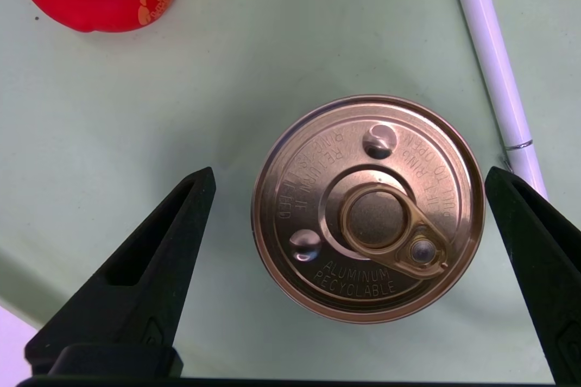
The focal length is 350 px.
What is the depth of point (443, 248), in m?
0.105
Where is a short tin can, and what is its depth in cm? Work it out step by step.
Position in the image: (368, 208)
Edge pixels: (252, 209), (484, 209)
Apparent span = 484 - 252 = 232 px
Actual span: about 7.1 cm
Distance from the camera = focal length * actual span / apparent span = 350 * 7.1 / 232 = 10.7 cm
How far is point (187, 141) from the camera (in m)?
0.130
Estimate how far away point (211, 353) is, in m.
0.145
